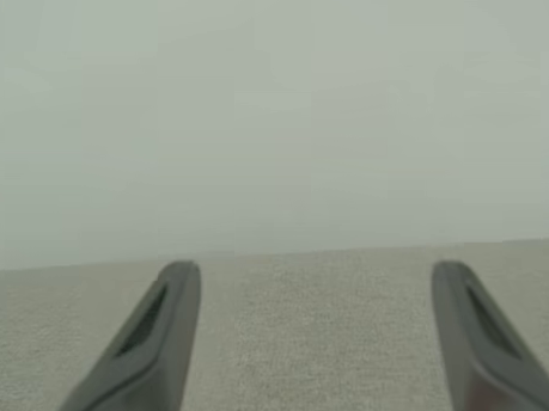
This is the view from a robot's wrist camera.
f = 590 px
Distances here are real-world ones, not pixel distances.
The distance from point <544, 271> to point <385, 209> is 26.0 centimetres.
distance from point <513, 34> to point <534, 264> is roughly 26.6 centimetres
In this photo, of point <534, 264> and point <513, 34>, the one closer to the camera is point <534, 264>.
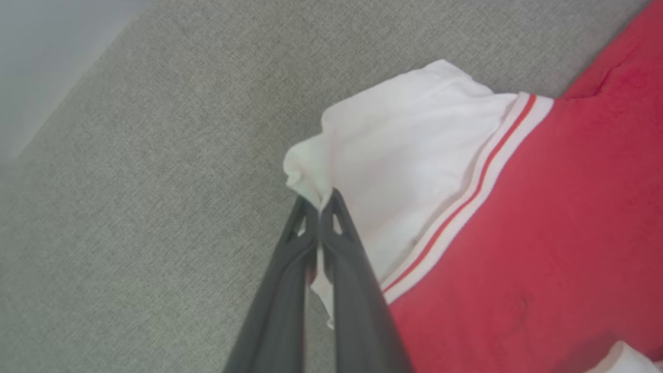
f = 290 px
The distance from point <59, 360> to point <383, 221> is 22.2 centimetres.
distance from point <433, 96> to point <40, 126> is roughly 24.2 centimetres
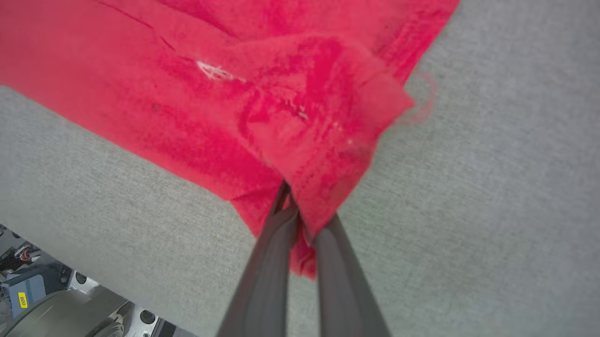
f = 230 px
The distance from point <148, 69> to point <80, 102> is 5.3 centimetres.
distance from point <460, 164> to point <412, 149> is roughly 2.7 centimetres
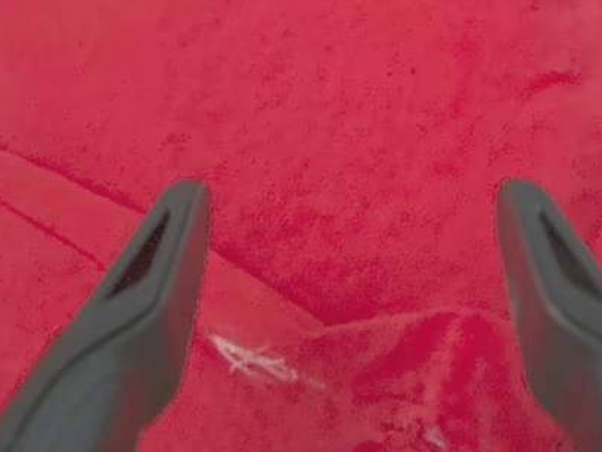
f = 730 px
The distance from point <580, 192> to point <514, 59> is 4.1 centimetres.
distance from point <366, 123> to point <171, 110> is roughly 5.1 centimetres
